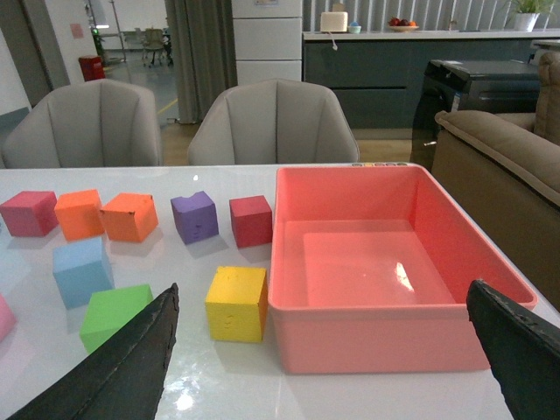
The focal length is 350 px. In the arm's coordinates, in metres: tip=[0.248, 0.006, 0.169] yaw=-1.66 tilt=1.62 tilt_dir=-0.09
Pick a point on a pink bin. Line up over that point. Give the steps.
Pink bin: at (394, 337)
Where the gripper would land: below the image
Error right in the image ≈ 0.093 m
Error up in the image ≈ 0.158 m
Image right, in the arm's axes = (cos(yaw), sin(yaw)) = (cos(-1.66), sin(-1.66)) = (-0.089, -0.996)
Image up, in the arm's axes = (-sin(yaw), cos(yaw)) = (0.996, -0.089)
Move = error right · image right + error up · image up = 0.093 · (-0.089, -0.996) + 0.158 · (0.996, -0.089) = (0.149, -0.107) m
Target = tip + move = (0.248, 0.006) + (0.149, -0.107) = (0.397, -0.101) m
Distance to move = √(0.149² + (-0.107)²) = 0.183 m
Lined up before the move (within 0.02 m)? 0.183 ≥ 0.02, so no
